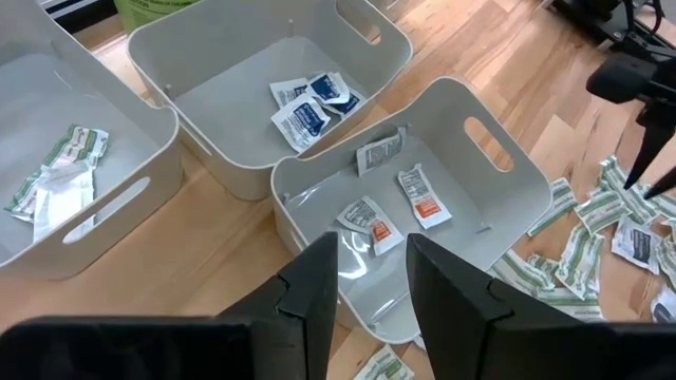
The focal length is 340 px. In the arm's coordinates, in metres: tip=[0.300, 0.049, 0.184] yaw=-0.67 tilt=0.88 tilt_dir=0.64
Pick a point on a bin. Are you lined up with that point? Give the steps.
Bin: at (496, 200)
Where the gripper would land if it went straight down: (286, 323)
Offset right in the image ≈ 0.179 m
Offset up in the image ≈ 0.107 m
Image right, in the arm's axes = (cos(yaw), sin(yaw)) = (cos(-0.67), sin(-0.67)) = (0.784, -0.621)
Image up, in the arm's axes = (-sin(yaw), cos(yaw)) = (0.621, 0.784)
Move = offset right × image right + offset up × image up = 0.179 × (0.784, -0.621) + 0.107 × (0.621, 0.784) = (0.207, -0.027) m
Target = tip + move = (0.300, 0.049) + (0.207, -0.027) = (0.507, 0.022) m
Length of the move = √(0.207² + (-0.027)²) = 0.209 m
Lined up (within 0.02 m)? 0.209 ≥ 0.02, so no
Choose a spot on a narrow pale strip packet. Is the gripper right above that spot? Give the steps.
Narrow pale strip packet: at (430, 211)
Where the gripper would land if it went straight down: (286, 323)
Offset right in the image ≈ 0.126 m
Offset up in the image ≈ 0.101 m
Image right, in the arm's axes = (cos(yaw), sin(yaw)) = (cos(-0.67), sin(-0.67)) = (0.784, -0.621)
Image up, in the arm's axes = (-sin(yaw), cos(yaw)) = (0.621, 0.784)
Move = offset right × image right + offset up × image up = 0.126 × (0.784, -0.621) + 0.101 × (0.621, 0.784) = (0.162, 0.001) m
Target = tip + move = (0.300, 0.049) + (0.162, 0.001) = (0.462, 0.050) m
Length of the move = √(0.162² + 0.001²) = 0.162 m
Lined up (within 0.02 m)? 0.162 ≥ 0.02, so no
